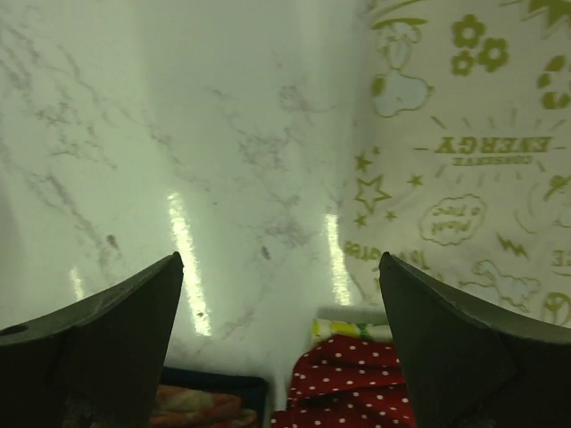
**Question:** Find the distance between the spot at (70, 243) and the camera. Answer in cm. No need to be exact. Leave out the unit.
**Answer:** 29

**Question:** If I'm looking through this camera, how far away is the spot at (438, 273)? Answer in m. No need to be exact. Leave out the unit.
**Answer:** 0.24

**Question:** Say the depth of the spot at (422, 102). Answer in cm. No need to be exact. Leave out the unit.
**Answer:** 23

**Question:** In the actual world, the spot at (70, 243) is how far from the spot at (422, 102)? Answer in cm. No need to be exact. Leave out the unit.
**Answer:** 30

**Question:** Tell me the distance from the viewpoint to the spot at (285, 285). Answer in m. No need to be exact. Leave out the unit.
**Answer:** 0.29

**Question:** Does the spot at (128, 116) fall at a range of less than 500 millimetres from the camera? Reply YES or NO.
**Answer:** YES

